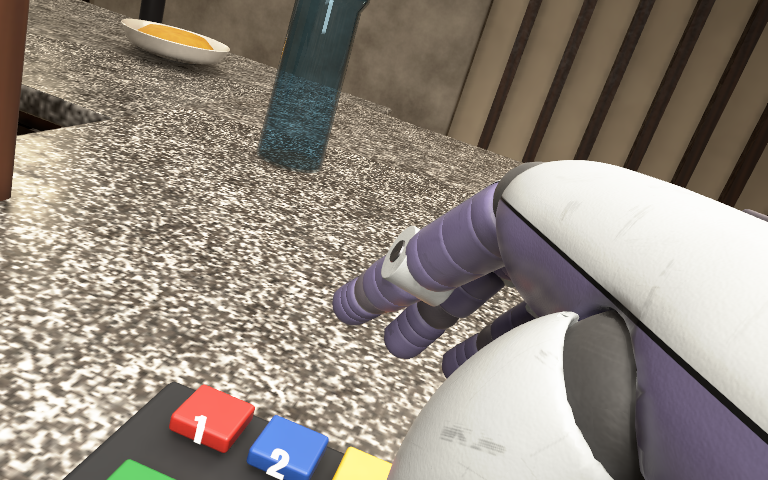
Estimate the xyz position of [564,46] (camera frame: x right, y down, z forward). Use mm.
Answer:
(1127, -1209, 3978)

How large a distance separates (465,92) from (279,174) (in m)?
3.33

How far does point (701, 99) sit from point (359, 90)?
2125 millimetres

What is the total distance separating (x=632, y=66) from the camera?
154.33 inches

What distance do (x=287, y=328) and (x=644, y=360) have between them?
57.0 centimetres

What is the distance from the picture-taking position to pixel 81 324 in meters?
0.53

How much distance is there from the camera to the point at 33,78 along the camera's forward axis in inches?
46.57

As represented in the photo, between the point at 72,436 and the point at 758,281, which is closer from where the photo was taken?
the point at 758,281

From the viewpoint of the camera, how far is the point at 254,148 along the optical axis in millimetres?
1159

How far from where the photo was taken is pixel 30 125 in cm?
132.1

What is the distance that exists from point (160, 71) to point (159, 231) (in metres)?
0.96

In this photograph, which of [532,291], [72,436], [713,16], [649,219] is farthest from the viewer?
[713,16]

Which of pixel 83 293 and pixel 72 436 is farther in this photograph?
pixel 83 293

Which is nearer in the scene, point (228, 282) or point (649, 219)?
point (649, 219)

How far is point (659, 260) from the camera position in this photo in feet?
0.26

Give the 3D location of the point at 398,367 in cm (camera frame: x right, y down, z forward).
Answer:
(1.4, 12.4, 61.9)

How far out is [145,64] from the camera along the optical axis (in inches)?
62.33

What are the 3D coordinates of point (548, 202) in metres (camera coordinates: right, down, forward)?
(0.028, -0.006, 0.110)

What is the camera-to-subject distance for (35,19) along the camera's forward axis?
5.536 feet

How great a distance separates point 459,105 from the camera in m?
4.23

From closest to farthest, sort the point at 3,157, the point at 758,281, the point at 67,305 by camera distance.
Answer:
the point at 758,281 < the point at 67,305 < the point at 3,157

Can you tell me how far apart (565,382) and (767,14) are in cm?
429.9

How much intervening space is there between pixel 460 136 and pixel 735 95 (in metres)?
1.67
